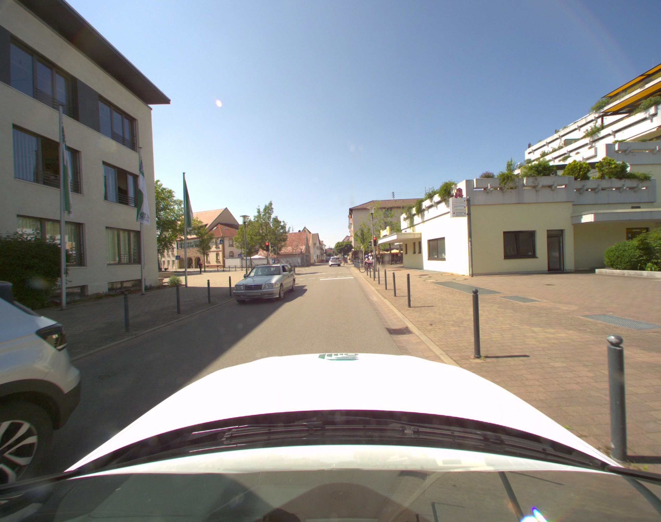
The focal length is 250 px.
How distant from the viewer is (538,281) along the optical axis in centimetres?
1038

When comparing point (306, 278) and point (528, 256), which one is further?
point (306, 278)

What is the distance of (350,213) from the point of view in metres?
61.3

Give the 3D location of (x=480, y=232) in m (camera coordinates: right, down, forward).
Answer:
(8.07, -1.47, 13.75)

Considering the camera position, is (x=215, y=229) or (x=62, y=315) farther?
(x=215, y=229)

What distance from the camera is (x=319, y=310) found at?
7259 mm

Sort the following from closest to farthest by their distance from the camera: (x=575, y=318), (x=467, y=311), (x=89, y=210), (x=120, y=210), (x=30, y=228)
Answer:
(x=575, y=318), (x=467, y=311), (x=30, y=228), (x=89, y=210), (x=120, y=210)

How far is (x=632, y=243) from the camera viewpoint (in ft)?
37.7

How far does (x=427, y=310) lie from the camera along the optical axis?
21.7 feet

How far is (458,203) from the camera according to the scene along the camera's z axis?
1323 centimetres

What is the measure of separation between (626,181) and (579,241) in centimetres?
434

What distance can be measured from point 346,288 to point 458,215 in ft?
23.6

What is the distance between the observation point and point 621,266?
11642 millimetres

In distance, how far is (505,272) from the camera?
13774mm

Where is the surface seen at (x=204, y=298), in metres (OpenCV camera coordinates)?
(-5.51, 1.63, 10.43)

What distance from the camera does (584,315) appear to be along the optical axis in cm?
524

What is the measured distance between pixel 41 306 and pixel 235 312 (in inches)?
223

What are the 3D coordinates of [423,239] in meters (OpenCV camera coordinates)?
(7.16, -1.60, 20.13)

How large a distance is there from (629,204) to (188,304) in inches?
962

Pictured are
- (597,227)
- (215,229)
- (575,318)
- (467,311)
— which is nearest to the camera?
(575,318)

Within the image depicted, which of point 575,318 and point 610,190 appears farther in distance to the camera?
point 610,190

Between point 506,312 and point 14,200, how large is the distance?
16220 mm

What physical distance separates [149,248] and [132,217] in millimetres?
2049
